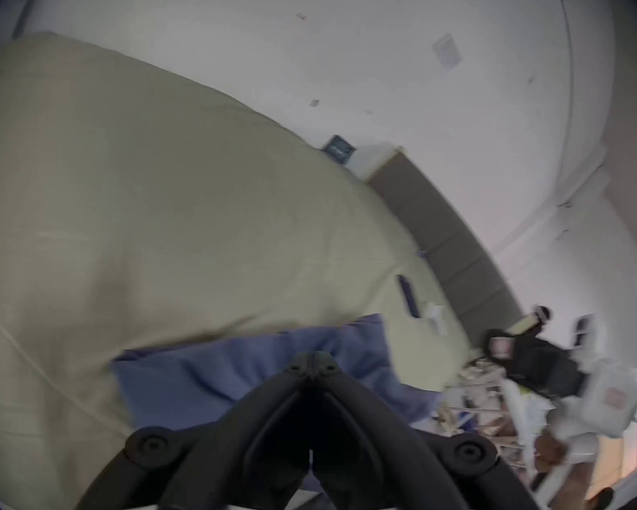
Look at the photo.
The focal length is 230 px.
- more distant: the surface at (348, 92) or the surface at (366, 144): surface at (366, 144)
- the surface at (239, 233) distance from viewpoint (millimeters): 356
- the surface at (405, 260) or the surface at (357, 102) farther away: surface at (357, 102)
- farther one between the surface at (144, 381) and the surface at (261, 174): surface at (261, 174)
- the surface at (261, 174) to the surface at (366, 144) dist (millimeters): 986
